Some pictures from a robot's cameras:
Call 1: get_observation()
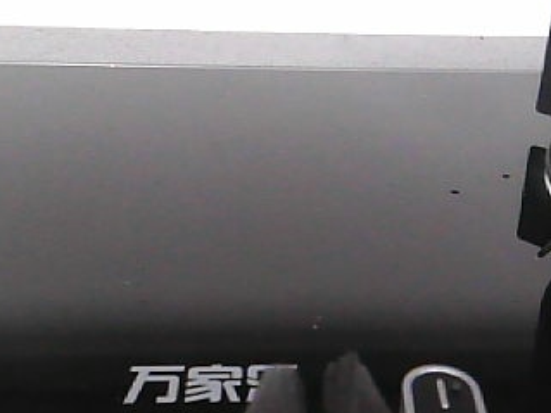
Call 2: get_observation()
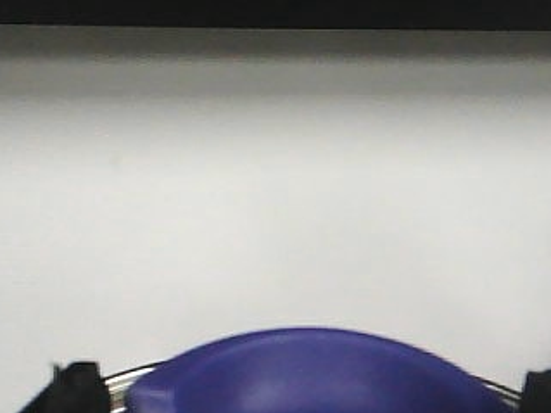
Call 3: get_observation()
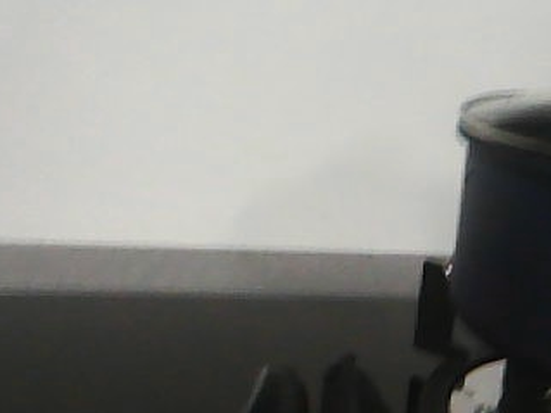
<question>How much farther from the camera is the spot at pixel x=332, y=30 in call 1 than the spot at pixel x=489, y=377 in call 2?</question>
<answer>76 millimetres</answer>
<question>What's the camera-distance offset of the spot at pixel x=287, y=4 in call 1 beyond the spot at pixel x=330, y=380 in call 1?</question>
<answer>about 445 millimetres</answer>
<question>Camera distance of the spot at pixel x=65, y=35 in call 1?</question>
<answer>about 543 millimetres</answer>
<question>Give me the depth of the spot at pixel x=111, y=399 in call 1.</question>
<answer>about 233 millimetres</answer>
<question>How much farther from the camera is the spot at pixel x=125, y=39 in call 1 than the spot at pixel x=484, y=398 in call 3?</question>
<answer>133 millimetres</answer>
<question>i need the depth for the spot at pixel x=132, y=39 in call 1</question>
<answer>about 538 millimetres</answer>
